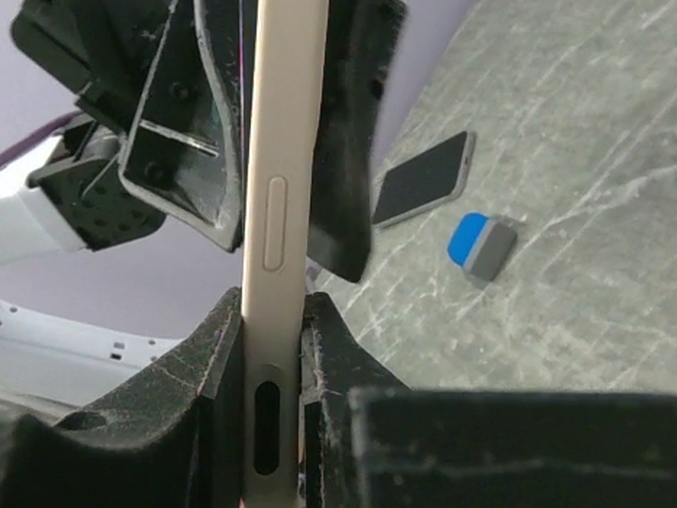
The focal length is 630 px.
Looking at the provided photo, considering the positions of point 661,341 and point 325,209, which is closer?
point 325,209

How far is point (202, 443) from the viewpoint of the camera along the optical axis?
0.076 meters

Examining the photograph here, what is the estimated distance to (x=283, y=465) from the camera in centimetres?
12.3

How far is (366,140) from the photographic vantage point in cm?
20.9

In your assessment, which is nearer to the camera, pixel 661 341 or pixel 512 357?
pixel 661 341

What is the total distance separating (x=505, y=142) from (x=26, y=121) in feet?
1.749

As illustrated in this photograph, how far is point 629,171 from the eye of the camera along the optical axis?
1.303 ft

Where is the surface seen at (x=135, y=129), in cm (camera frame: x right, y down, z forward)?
(-7.3, -4.4, 21.9)

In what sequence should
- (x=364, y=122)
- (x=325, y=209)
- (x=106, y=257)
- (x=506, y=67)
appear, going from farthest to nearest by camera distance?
(x=106, y=257) > (x=506, y=67) > (x=364, y=122) > (x=325, y=209)

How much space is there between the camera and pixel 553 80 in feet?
1.683

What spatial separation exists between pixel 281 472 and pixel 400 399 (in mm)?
95

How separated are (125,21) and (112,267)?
1.756 feet

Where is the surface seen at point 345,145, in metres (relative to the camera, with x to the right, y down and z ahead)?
(0.002, -0.035, 0.203)

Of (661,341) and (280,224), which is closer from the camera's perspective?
(280,224)

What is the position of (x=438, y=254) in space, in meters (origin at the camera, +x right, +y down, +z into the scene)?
(0.087, 0.000, 0.562)

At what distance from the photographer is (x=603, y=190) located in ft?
1.351

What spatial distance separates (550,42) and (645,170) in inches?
7.82

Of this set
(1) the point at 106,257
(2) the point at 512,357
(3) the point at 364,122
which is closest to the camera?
(3) the point at 364,122

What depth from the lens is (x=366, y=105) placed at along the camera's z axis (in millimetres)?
219

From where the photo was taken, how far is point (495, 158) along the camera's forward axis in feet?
1.784

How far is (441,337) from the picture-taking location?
50.6 cm

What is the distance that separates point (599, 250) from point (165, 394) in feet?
1.183

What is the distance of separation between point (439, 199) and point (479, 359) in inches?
7.09
